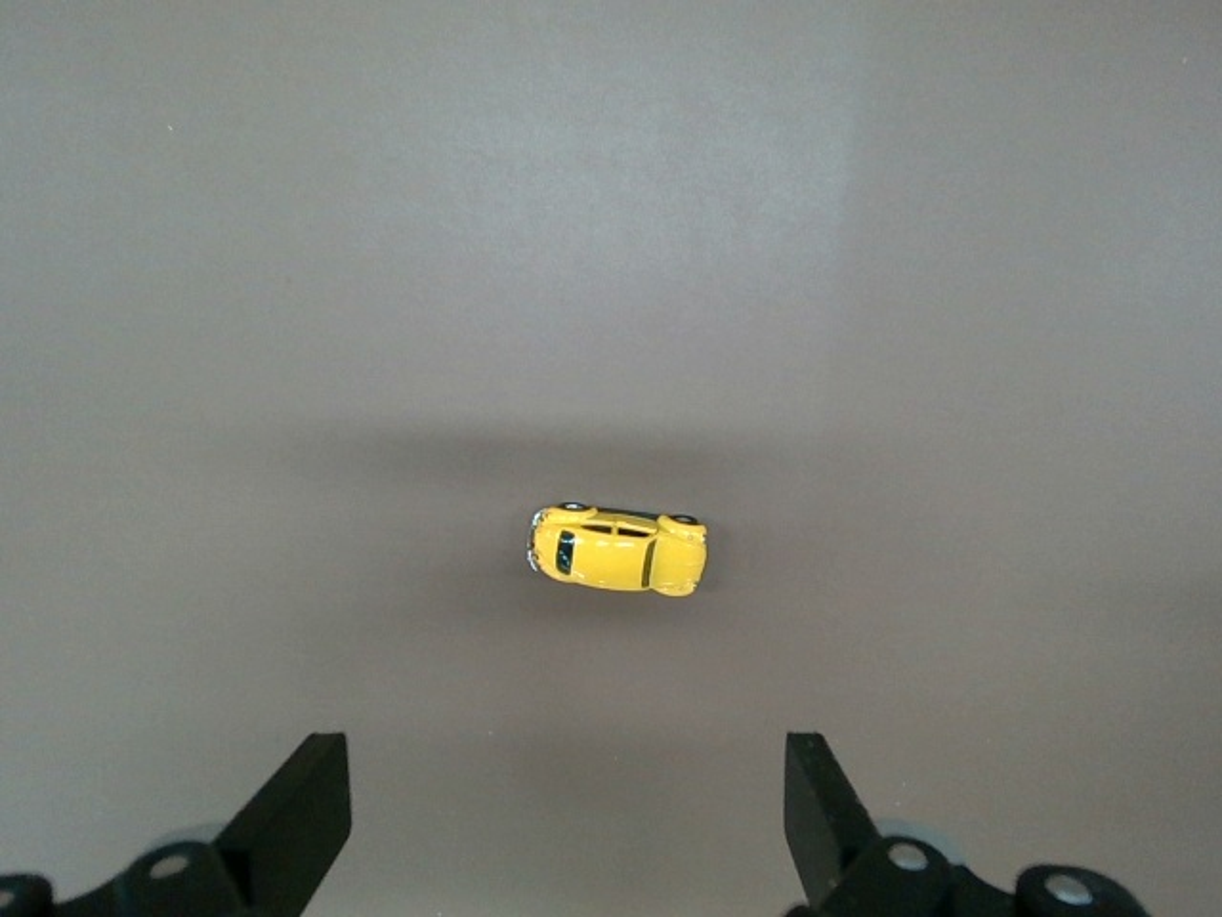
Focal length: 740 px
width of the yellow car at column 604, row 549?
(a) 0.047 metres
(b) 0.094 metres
(a)
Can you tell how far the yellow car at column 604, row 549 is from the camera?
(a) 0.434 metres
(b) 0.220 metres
(a)
